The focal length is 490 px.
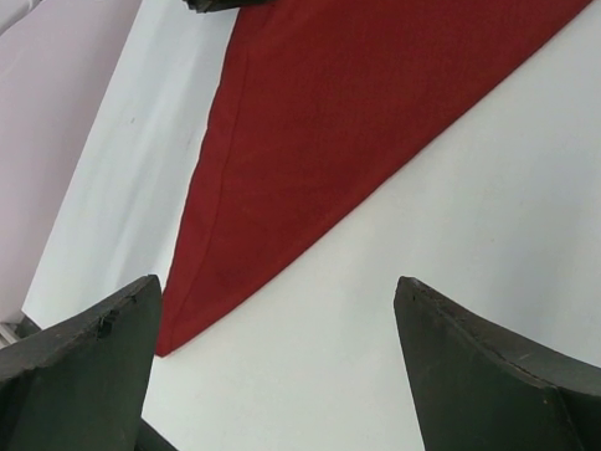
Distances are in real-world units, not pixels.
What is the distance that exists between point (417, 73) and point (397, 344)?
234 mm

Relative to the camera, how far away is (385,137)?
43.5 centimetres

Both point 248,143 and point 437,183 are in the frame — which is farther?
point 248,143

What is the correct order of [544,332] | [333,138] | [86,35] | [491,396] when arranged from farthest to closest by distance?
[86,35], [333,138], [544,332], [491,396]

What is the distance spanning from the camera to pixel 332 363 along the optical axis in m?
0.411

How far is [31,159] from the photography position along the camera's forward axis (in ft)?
2.405

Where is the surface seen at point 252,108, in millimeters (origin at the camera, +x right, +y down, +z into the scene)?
(-55, -132, 551)

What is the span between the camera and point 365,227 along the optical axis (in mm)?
427

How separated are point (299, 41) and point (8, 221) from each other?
20.70 inches

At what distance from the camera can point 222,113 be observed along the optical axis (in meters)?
0.578

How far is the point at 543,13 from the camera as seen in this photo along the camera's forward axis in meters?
0.382

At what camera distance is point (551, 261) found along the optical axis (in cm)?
33.6

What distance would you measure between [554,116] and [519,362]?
33.1 cm

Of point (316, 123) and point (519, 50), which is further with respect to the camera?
point (316, 123)

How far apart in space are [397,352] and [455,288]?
6.6 centimetres

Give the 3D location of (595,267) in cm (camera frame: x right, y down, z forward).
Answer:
(19.2, 2.8, 32.0)

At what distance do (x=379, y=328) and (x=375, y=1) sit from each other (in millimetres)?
320

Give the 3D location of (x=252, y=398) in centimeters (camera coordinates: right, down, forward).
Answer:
(-4.5, 16.1, 44.8)

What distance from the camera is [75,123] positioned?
0.770m

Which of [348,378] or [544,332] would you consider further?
[348,378]

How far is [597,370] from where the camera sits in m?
0.080

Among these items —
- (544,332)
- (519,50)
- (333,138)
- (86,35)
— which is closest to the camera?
(544,332)

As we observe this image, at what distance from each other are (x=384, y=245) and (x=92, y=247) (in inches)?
17.43
